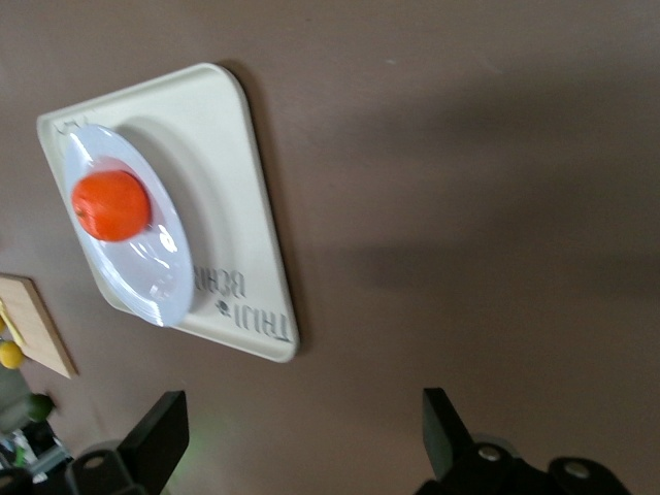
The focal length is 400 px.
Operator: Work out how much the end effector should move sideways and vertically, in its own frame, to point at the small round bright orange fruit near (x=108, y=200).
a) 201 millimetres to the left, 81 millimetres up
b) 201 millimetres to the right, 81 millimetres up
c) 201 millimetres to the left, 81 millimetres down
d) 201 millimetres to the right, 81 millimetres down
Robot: a
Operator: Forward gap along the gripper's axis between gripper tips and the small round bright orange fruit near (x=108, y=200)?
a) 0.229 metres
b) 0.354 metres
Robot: a
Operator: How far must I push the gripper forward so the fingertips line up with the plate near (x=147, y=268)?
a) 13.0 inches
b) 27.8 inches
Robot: a
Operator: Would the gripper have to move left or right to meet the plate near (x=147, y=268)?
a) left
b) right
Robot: a
